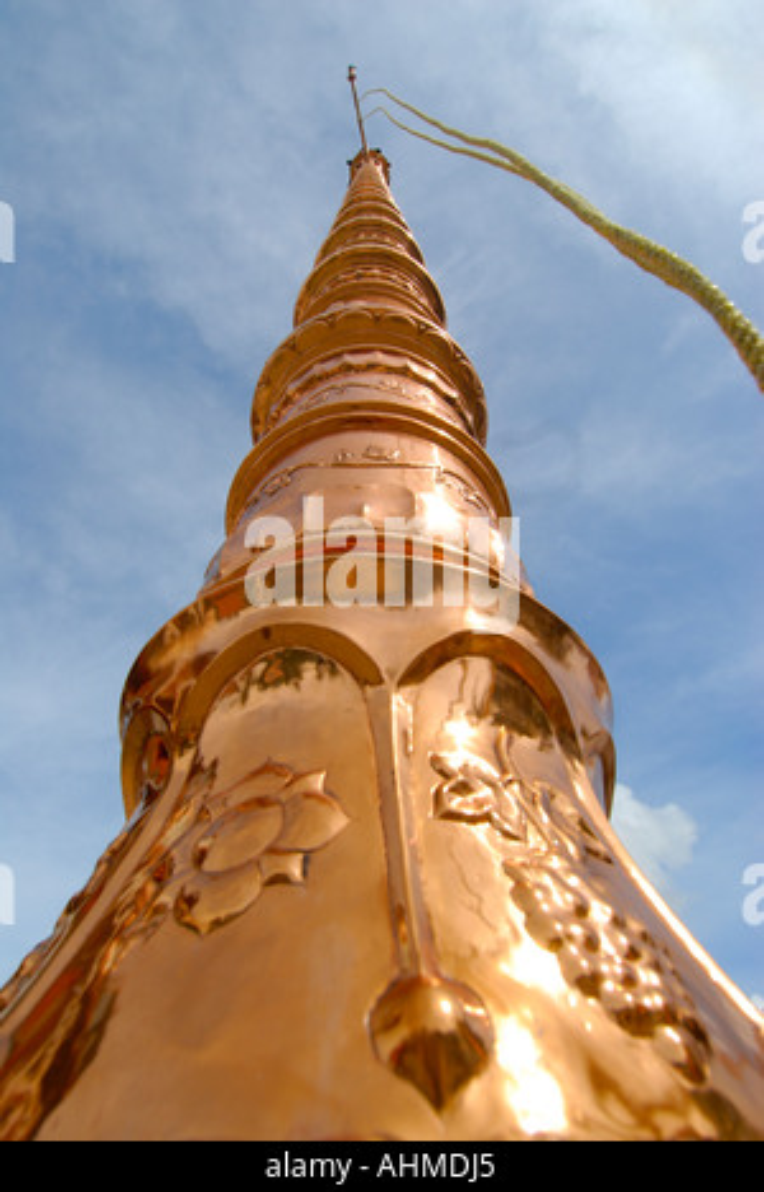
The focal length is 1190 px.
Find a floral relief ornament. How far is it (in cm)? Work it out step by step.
Pixel: (574, 902)
Opposite edges: (462, 752), (706, 1076)
Size in the image = √((706 − 462)² + (1076 − 752)²) = 406 px
Real size ≈ 25.0 cm
Depth = focal length × real size ÷ size in the image = 1190 × 25.0 ÷ 406 = 73.3 cm
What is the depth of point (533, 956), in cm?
68.0
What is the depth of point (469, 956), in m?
0.667
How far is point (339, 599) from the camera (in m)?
0.937
